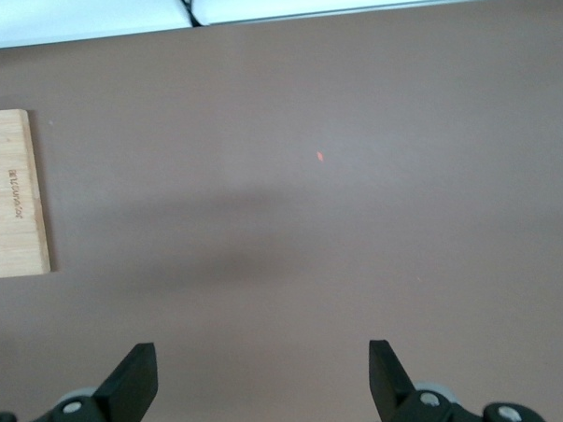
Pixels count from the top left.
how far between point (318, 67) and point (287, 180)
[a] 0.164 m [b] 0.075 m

[a]

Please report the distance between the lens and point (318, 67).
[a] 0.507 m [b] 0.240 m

[a]

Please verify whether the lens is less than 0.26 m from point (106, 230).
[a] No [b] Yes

[a]

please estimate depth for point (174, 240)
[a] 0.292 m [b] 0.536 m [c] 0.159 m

[b]

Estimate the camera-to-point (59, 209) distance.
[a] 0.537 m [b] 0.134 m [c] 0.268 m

[a]

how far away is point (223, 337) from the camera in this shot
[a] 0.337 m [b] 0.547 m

[b]

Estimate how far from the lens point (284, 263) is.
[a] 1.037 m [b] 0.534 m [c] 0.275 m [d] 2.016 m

[b]

